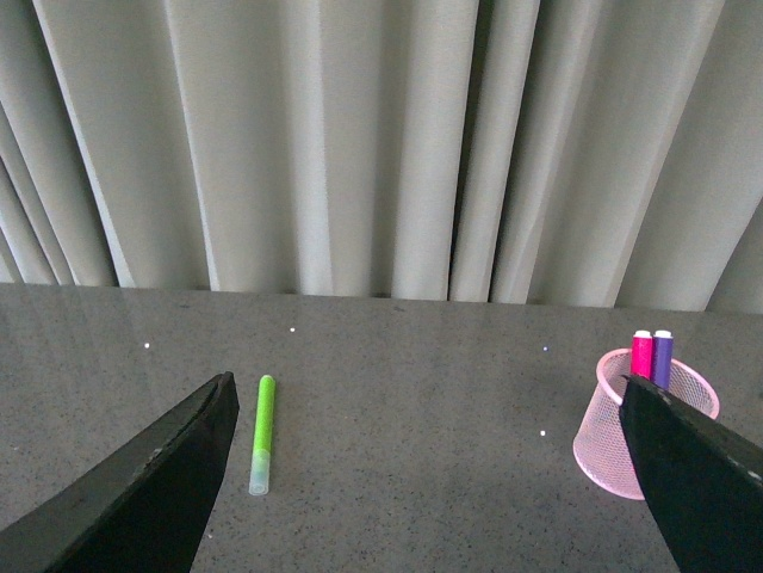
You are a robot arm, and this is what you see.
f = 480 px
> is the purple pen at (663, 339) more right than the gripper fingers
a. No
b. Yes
b
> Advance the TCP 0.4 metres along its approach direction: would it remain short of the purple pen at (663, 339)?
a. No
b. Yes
a
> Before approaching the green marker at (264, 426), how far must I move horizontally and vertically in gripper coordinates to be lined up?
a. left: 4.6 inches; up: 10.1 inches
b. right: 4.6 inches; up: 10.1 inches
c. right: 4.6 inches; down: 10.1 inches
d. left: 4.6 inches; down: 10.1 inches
d
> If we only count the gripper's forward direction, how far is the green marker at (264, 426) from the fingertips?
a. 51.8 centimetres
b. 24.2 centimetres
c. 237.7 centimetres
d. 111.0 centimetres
b
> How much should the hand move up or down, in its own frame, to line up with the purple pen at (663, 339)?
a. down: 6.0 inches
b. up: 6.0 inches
a
